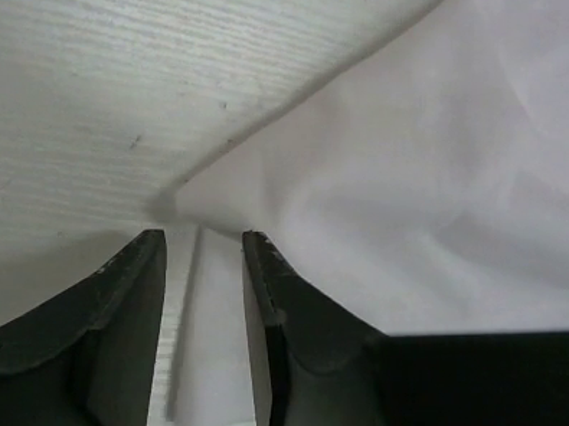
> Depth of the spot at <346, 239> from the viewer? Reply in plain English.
Seen from the camera, the spot at <346, 239> lies at a depth of 20 cm.
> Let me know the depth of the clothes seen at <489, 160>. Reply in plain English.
The clothes seen at <489, 160> is at a depth of 21 cm.
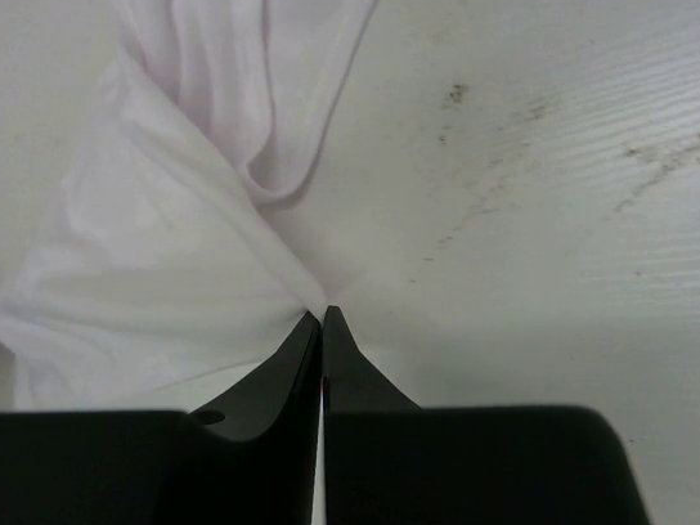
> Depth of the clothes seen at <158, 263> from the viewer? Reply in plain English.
Seen from the camera, the clothes seen at <158, 263> lies at a depth of 27 cm.
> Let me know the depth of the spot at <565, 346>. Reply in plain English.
The spot at <565, 346> is at a depth of 18 cm.
